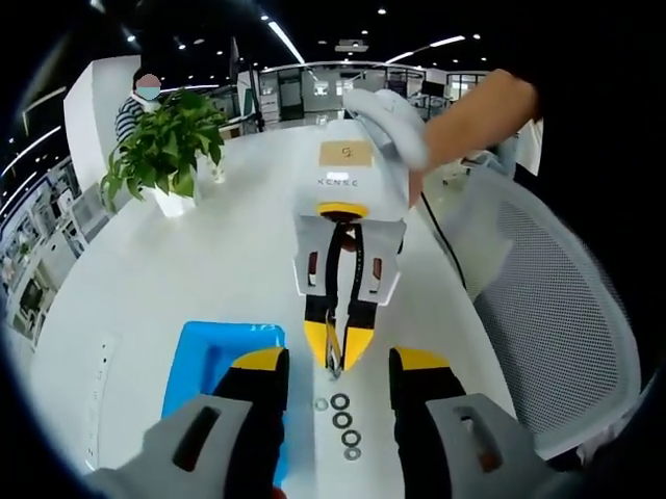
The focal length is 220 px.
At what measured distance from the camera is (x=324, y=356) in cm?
16.7

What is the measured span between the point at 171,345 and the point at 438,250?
45.0cm

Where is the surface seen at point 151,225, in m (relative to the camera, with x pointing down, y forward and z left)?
(-0.075, 0.481, 0.558)

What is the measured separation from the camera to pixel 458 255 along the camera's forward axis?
0.35m

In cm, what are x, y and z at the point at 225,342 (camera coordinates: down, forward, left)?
(10.8, 21.6, 13.1)

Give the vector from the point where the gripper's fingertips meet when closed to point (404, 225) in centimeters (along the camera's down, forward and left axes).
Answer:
(-7.7, 4.0, -4.5)

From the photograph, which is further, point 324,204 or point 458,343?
point 458,343

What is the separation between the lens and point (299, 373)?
0.21 m

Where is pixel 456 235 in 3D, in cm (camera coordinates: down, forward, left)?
(-2.7, 35.9, -21.6)

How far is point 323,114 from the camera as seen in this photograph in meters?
5.19

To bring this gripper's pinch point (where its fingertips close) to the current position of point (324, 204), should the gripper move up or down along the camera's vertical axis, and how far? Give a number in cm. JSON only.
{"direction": "up", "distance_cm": 8.1}

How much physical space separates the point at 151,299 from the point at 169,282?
0.165 feet

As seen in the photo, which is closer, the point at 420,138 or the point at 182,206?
the point at 420,138

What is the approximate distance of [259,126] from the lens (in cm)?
181.9

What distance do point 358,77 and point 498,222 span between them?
614.2 centimetres

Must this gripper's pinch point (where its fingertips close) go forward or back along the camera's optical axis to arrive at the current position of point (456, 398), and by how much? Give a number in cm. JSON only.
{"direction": "back", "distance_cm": 6.1}

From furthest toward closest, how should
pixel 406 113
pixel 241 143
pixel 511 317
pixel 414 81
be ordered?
pixel 414 81 > pixel 241 143 > pixel 511 317 > pixel 406 113

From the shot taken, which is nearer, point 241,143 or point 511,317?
point 511,317

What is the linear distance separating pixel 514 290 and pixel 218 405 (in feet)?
1.11

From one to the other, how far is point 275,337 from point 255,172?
2.167ft

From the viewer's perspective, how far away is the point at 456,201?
355mm

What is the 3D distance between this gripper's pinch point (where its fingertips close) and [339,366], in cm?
7.4

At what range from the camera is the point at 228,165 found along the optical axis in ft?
2.66

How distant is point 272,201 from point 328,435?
49.0 cm

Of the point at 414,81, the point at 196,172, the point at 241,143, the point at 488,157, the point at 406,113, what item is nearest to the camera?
the point at 406,113

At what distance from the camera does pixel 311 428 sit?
0.16 meters

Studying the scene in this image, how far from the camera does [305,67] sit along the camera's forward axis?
13.897 ft
